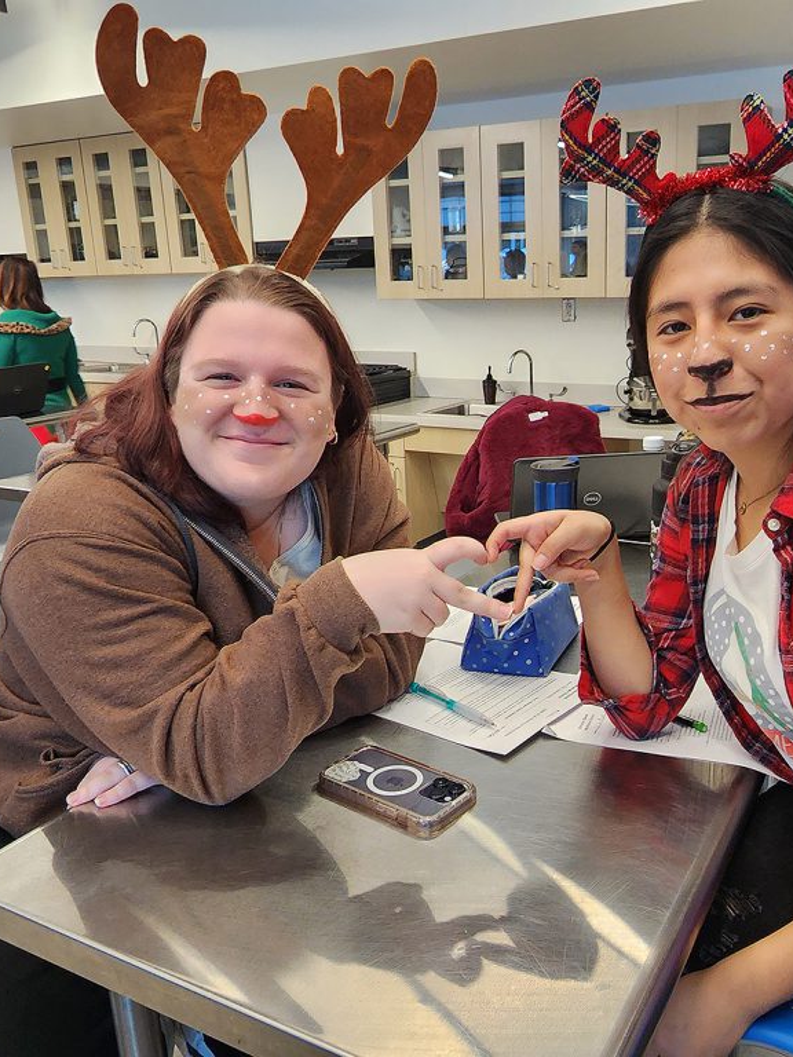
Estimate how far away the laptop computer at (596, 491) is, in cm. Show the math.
Edge pixels: (513, 481), (652, 497)
Real span ≈ 31.7 cm
Span in pixels = sqrt((652 - 513)^2 + (497 - 481)^2) = 140 px
Focal length ≈ 890 px
Depth = focal length * real span / span in pixels = 890 * 31.7 / 140 = 201.5 cm
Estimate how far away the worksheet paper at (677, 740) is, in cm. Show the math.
Edge pixels: (544, 732), (766, 768)
Real span ≈ 28.4 cm
Span in pixels = sqrt((766 - 544)^2 + (768 - 732)^2) = 225 px
Depth = focal length * real span / span in pixels = 890 * 28.4 / 225 = 112.3 cm
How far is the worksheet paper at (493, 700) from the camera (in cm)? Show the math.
Edge pixels: (418, 665), (577, 705)
Real span ≈ 22.3 cm
Span in pixels = sqrt((577 - 418)^2 + (705 - 665)^2) = 164 px
Depth = focal length * real span / span in pixels = 890 * 22.3 / 164 = 121.0 cm
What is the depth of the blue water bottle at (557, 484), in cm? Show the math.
Edge pixels: (554, 458), (554, 510)
Real span ≈ 10.5 cm
Span in pixels = 510 - 458 = 52 px
Depth = focal length * real span / span in pixels = 890 * 10.5 / 52 = 179.7 cm
